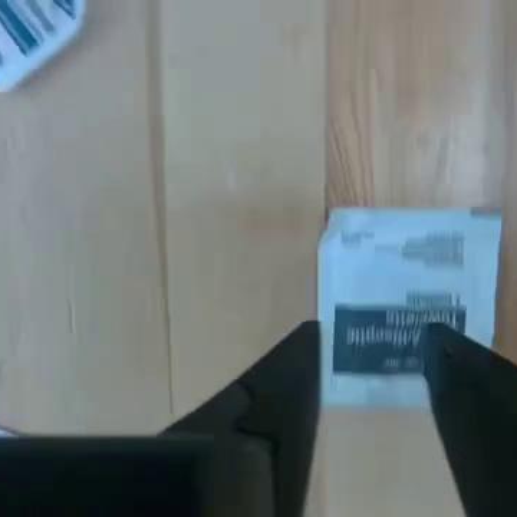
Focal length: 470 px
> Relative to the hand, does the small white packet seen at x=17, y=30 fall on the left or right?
left
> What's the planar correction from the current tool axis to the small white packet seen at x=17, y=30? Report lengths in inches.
left by 3.6, up by 2.7
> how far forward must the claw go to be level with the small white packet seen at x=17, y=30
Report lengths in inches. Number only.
1.5
